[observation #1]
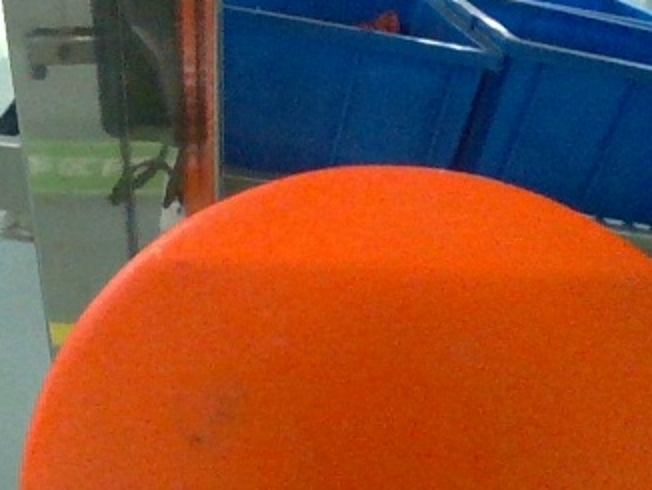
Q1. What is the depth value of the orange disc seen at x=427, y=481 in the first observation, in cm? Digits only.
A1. 7

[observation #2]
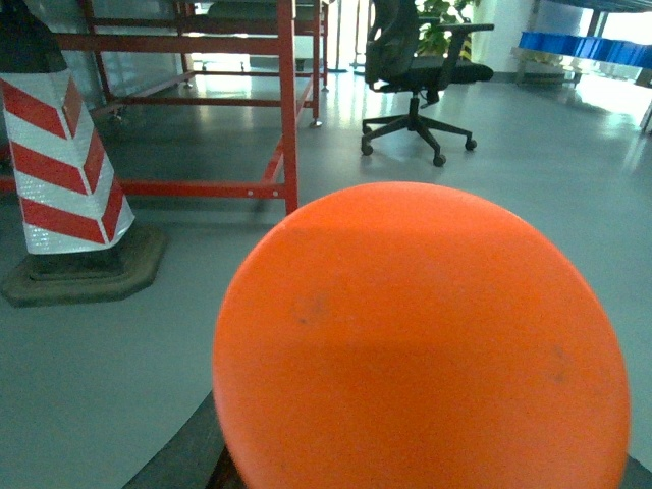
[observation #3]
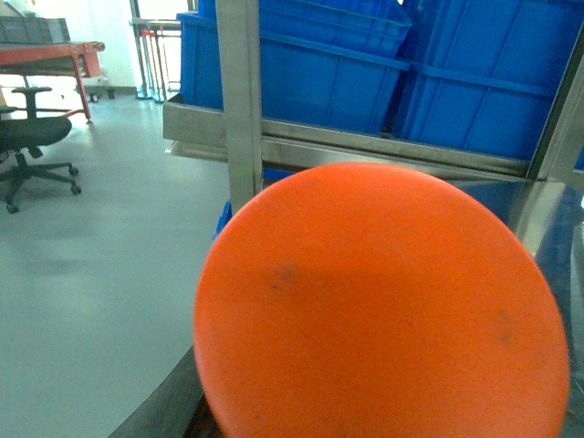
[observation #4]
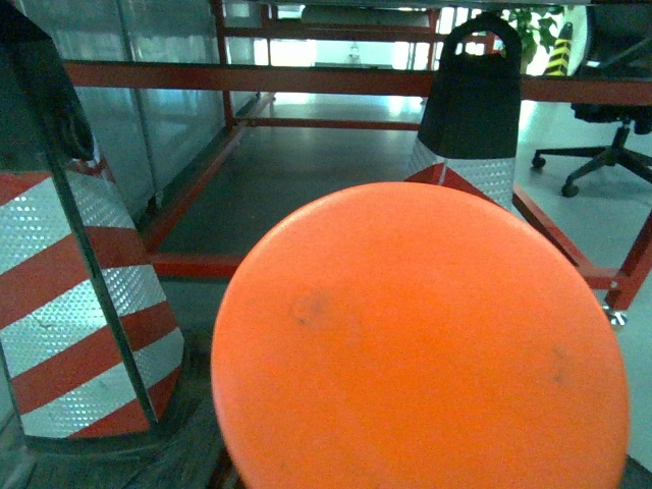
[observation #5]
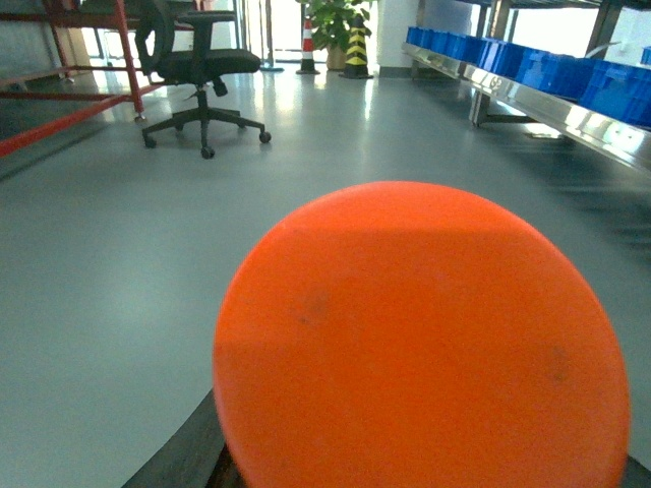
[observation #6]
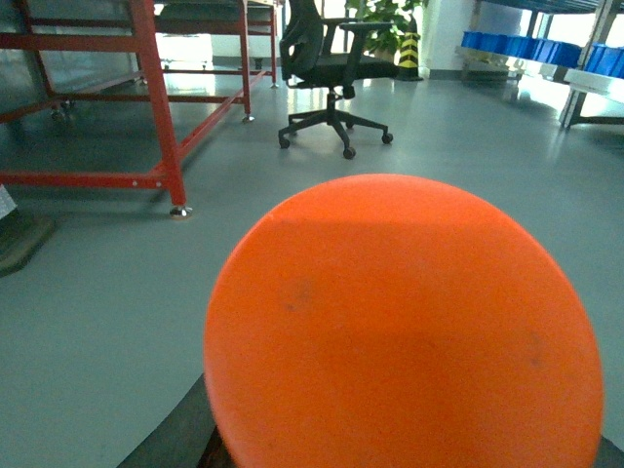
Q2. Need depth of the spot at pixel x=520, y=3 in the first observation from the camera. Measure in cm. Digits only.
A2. 117

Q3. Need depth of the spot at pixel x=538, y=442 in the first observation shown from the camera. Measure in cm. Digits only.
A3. 7

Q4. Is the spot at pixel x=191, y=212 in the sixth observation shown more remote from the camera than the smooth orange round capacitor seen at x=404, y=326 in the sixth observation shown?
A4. Yes.

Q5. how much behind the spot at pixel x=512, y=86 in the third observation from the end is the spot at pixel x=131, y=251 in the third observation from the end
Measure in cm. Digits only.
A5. 11

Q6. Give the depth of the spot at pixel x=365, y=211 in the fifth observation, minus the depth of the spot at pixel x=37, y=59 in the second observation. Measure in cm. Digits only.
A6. -79

